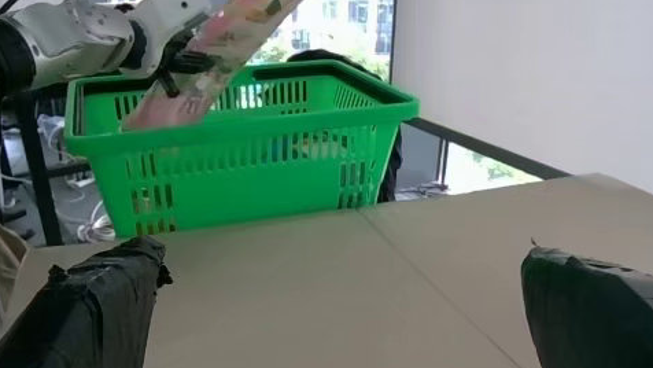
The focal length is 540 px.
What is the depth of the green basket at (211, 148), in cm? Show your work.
Real size ≈ 34.8 cm
Opposite edges: (87, 159), (397, 132)
Size in pixels = √((397 − 87)² + (159 − 132)²) = 311 px
Distance from the camera = focal length × real size ÷ size in pixels = 540 × 34.8 ÷ 311 = 60.4 cm
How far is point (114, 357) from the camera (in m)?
0.076
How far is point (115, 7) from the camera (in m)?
0.491
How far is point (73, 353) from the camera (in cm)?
6.4
